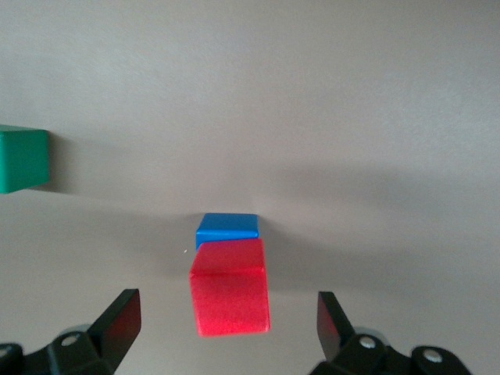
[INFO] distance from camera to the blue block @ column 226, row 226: 24.2 centimeters
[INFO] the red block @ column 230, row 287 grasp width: 4.7 centimeters
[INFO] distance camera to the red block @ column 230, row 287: 18.7 centimeters
